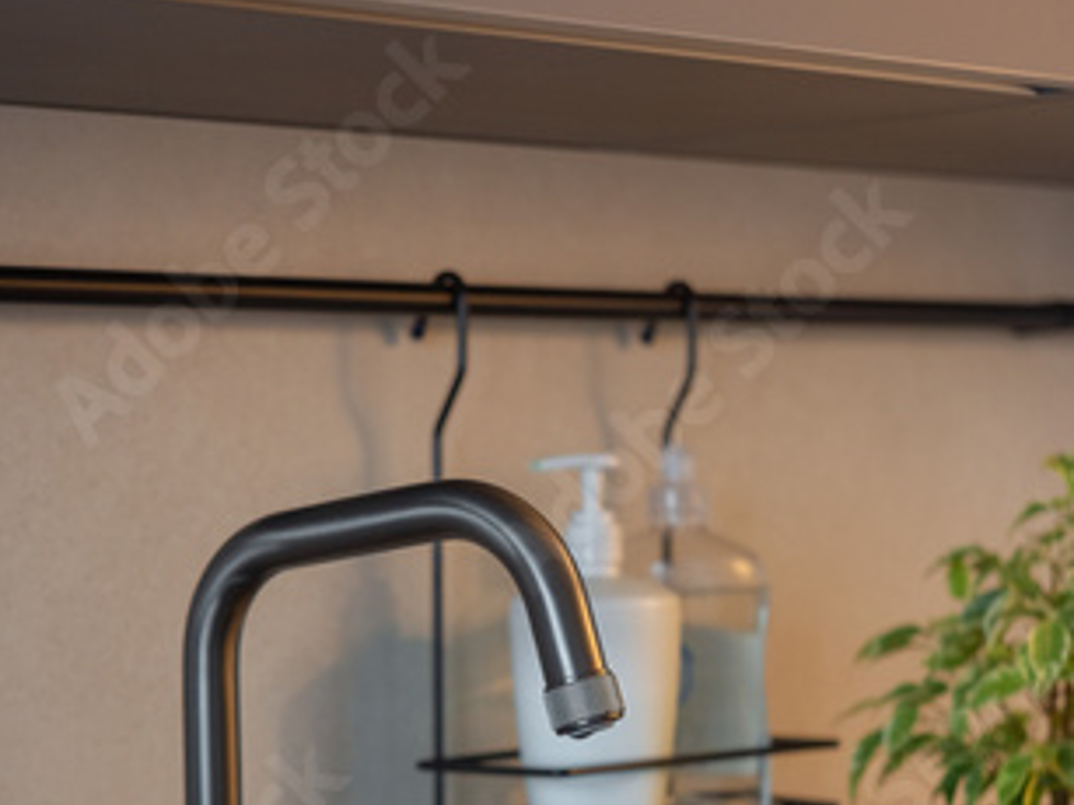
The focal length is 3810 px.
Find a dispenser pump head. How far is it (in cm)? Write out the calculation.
Location: (589, 516)
Opposite edges: (575, 456), (606, 575)
Size in the image = sqrt((606 - 575)^2 + (575 - 456)^2) = 123 px
Physical size: about 5.5 cm
Distance from the camera = focal length * physical size / size in the image = 3810 * 5.5 / 123 = 170.4 cm
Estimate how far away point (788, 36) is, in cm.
151.1
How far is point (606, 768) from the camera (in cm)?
168.6
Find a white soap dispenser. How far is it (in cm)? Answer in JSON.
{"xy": [634, 670], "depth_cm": 169.7}
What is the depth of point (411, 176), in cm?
176.7
